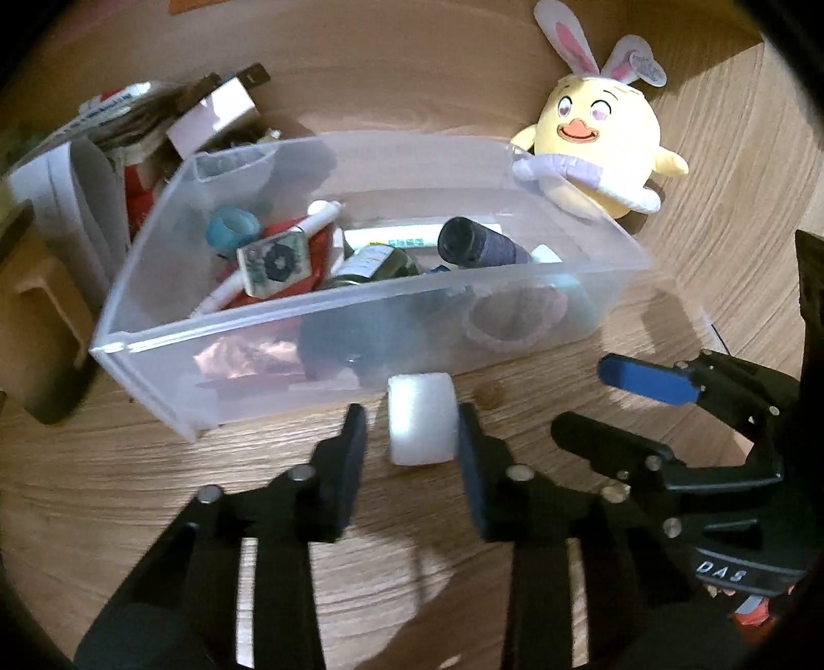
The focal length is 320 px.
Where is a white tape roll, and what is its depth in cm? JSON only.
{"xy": [422, 401], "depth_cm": 11.4}
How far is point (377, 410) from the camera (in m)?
0.149
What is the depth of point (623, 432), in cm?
9.8
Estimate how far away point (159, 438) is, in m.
0.117
